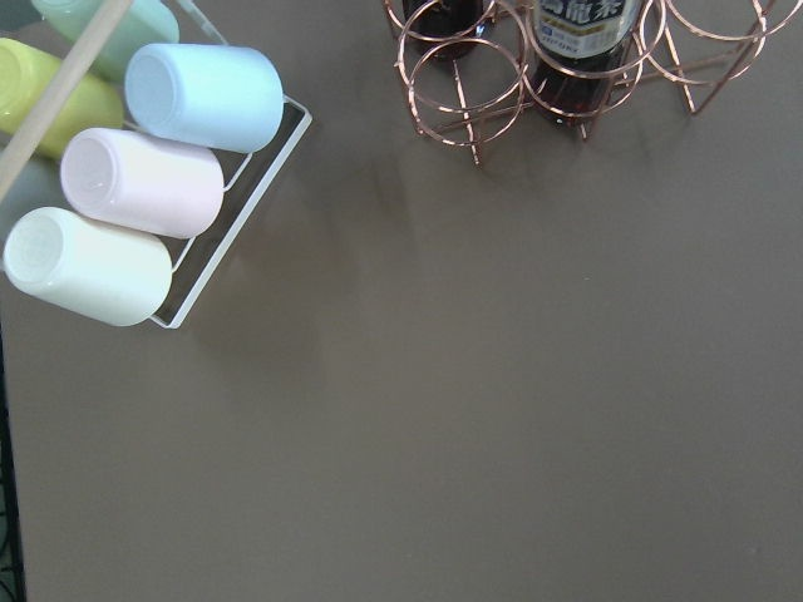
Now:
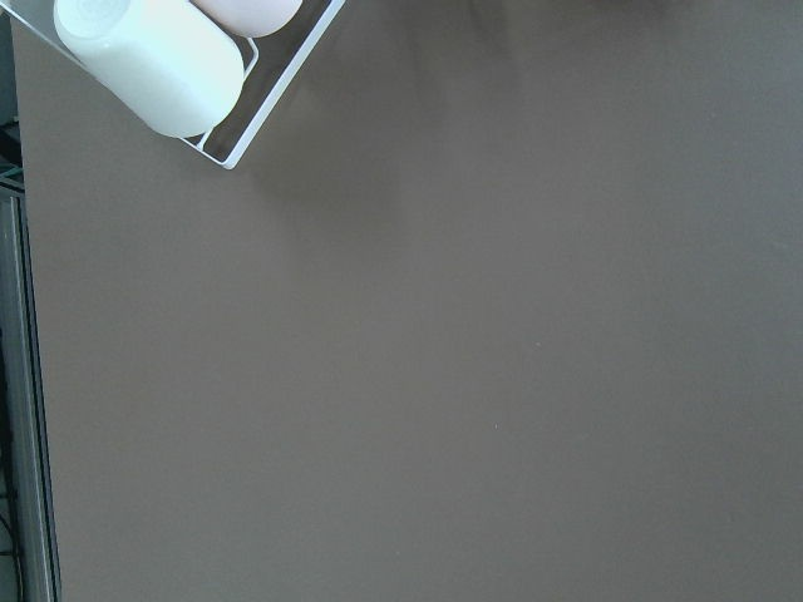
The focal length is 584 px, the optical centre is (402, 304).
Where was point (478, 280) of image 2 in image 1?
[386, 426]
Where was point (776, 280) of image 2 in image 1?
[642, 426]
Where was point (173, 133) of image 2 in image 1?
[115, 323]
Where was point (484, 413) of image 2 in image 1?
[393, 545]
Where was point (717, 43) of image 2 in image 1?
[585, 217]
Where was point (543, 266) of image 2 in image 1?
[442, 414]
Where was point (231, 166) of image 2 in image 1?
[176, 326]
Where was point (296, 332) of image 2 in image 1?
[231, 473]
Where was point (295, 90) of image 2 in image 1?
[230, 260]
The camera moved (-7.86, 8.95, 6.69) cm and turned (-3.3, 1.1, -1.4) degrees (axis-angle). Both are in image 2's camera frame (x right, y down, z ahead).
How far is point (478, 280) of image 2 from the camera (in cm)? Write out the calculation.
In image 1: (386, 426)
Lens distortion: small
Corrected for the turn = (386, 426) rotated by (3.3, -1.1, 1.4) degrees = (372, 391)
Disparity in y = 391 - 280 = 111 px
Pixels from centre = 391 - 304 = 87 px
Depth = (focal length · move down - pixels from centre · move ahead) / disparity = (584 · 8.95 - 87 · 6.69) / 111 = (5226.8 - 582.03) / 111 = 4644.77 / 111 = 41.8 cm
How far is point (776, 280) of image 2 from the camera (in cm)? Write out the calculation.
In image 1: (642, 426)
Lens distortion: small
Corrected for the turn = (642, 426) rotated by (3.3, -1.1, 1.4) degrees = (624, 396)
Disparity in x = 624 - 776 = -152 px
Pixels from centre = 624 - 402 = 222 px
Depth = (focal length · move right - pixels from centre · move ahead) / disparity = (584 · (-7.86) - 222 · 6.69) / (-152) = (-4590.24 - 1485.18) / (-152) = -6075.42 / (-152) = 40.0 cm
